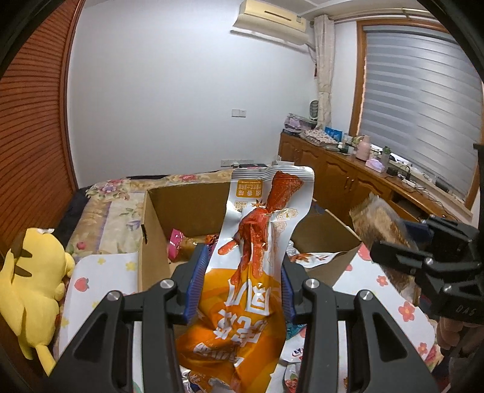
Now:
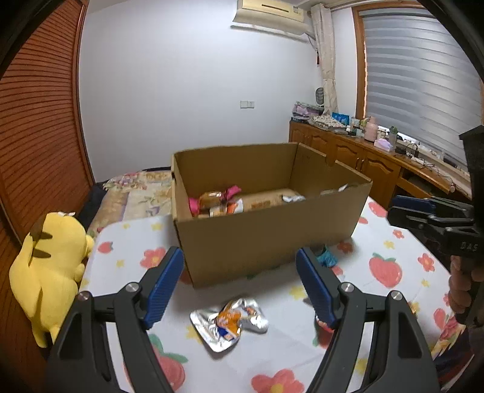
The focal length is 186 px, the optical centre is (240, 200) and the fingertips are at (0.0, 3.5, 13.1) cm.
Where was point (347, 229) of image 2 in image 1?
[331, 280]
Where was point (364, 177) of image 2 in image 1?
[356, 236]
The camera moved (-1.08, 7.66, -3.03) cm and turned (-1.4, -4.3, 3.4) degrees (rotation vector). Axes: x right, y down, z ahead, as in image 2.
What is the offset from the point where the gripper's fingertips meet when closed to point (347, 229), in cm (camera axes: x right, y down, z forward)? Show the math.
In image 1: (331, 280)
Lens distortion: too large to triangulate
Estimated depth ~ 29.2 cm
Right of the camera ~ 19.3 cm
Down from the camera ~ 5.3 cm
Offset = (right, down, depth) - fingertips = (19.3, 5.3, 29.2) - (0.0, 3.5, 13.1) = (19.3, 1.8, 16.1) cm
If I closed now, would that point be between the fingertips? no
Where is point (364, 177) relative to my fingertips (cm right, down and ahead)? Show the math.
In image 1: (356, 236)
Lens distortion: too large to triangulate
Estimated depth ~ 26.7 cm
Right of the camera ~ 21.4 cm
Down from the camera ~ -3.8 cm
Offset = (right, down, depth) - fingertips = (21.4, -3.8, 26.7) - (0.0, 3.5, 13.1) = (21.4, -7.3, 13.6) cm
If I closed now, would that point be between the fingertips? no
